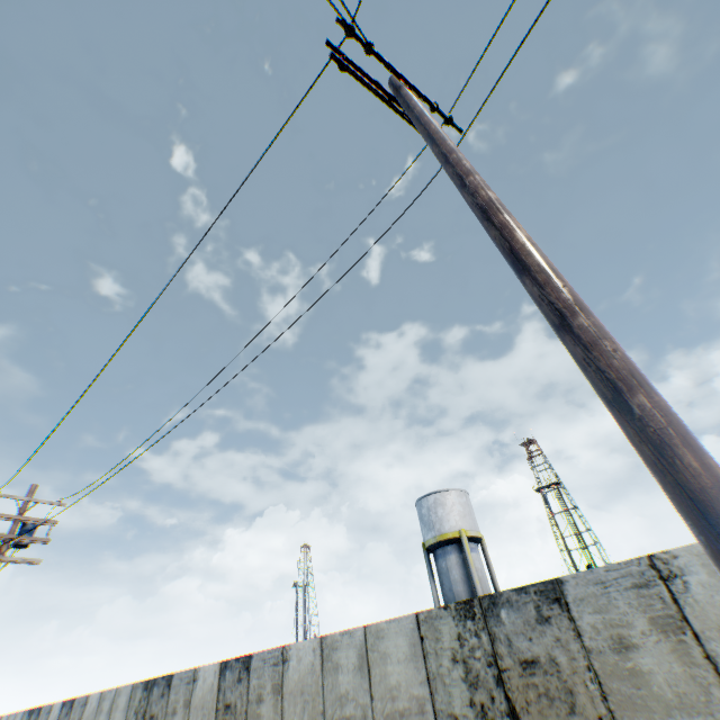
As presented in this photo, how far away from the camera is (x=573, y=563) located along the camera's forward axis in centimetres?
5847

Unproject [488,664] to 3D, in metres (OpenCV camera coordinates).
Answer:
(1.86, 4.39, 5.20)

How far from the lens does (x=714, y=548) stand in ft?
4.12

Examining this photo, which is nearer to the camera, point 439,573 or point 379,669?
point 379,669

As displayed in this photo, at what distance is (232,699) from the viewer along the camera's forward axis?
8.20 m

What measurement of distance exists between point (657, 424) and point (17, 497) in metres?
18.5

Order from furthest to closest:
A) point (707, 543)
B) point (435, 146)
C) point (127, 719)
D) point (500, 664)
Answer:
point (127, 719) > point (500, 664) > point (435, 146) > point (707, 543)

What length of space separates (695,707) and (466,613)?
2670mm

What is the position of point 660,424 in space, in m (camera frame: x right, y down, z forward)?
(1.24, 0.27, 1.49)

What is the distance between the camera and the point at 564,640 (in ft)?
15.6

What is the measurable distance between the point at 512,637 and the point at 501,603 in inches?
16.0

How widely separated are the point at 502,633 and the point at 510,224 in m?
5.72

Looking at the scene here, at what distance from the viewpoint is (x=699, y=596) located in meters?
4.12

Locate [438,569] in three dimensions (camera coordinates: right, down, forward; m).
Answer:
(5.32, 14.29, 24.52)

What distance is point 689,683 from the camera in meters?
3.90

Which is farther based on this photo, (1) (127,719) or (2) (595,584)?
(1) (127,719)

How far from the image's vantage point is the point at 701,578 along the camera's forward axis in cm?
416

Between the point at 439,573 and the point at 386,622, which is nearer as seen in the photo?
the point at 386,622

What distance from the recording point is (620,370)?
5.50 feet

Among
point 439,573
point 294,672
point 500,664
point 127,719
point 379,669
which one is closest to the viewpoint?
point 500,664

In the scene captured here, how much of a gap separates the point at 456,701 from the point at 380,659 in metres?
1.47

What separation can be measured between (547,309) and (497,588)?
91.1 feet

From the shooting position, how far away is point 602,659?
443 centimetres
